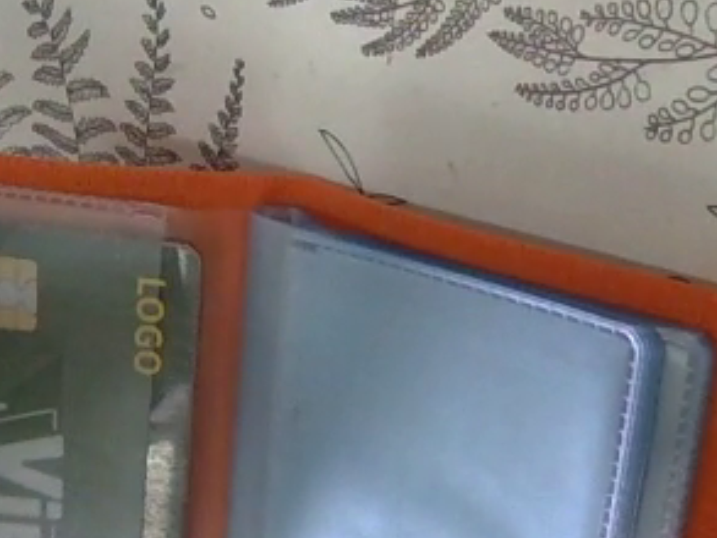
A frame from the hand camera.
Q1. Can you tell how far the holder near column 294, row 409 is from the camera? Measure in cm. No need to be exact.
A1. 14 centimetres.

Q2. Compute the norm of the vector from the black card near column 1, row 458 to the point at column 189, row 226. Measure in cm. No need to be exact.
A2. 5 centimetres.

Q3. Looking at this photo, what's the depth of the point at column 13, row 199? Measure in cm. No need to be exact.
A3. 14 centimetres.

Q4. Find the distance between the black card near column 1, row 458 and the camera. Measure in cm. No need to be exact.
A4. 15 centimetres.

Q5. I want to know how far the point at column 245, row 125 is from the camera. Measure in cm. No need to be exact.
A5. 15 centimetres.

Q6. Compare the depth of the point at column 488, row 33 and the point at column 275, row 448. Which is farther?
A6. The point at column 275, row 448.

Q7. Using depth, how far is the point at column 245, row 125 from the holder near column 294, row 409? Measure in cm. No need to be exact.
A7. 5 centimetres.

